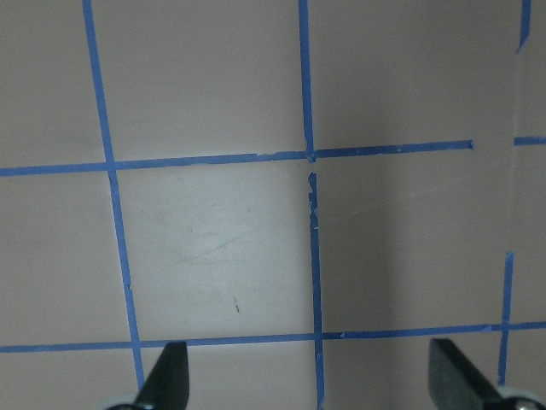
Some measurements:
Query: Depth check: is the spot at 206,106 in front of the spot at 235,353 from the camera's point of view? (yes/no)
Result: Yes.
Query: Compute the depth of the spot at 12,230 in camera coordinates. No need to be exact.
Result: About 50 centimetres.
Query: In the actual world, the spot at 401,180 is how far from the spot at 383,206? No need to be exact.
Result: About 4 centimetres.
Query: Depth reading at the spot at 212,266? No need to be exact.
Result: About 51 centimetres.
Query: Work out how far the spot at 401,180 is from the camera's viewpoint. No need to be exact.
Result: About 48 centimetres.
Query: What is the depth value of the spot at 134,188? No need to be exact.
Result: About 49 centimetres.
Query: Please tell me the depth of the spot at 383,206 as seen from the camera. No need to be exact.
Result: About 49 centimetres.
